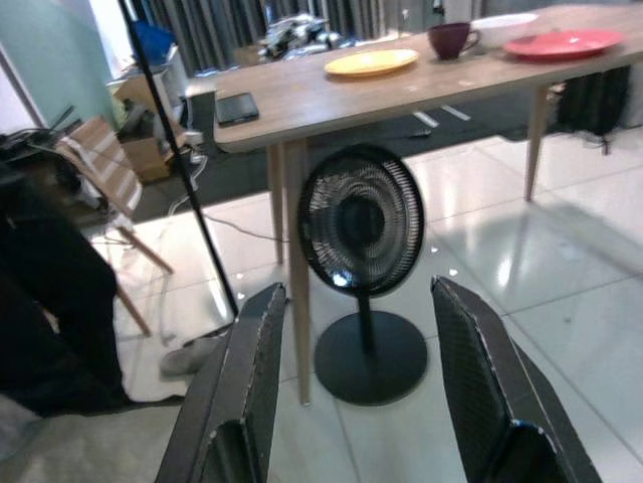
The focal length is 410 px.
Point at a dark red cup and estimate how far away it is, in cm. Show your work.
Pixel: (451, 39)
Edges: (450, 24), (458, 55)
Size in pixels = √((458 - 450)² + (55 - 24)²) = 32 px
Physical size ≈ 6.3 cm
Depth = focal length × physical size / size in pixels = 410 × 6.3 / 32 = 80.7 cm
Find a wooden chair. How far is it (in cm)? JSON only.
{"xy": [111, 191], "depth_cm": 111.2}
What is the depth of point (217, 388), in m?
0.070
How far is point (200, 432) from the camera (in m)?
0.062
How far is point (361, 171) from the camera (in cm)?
82.4
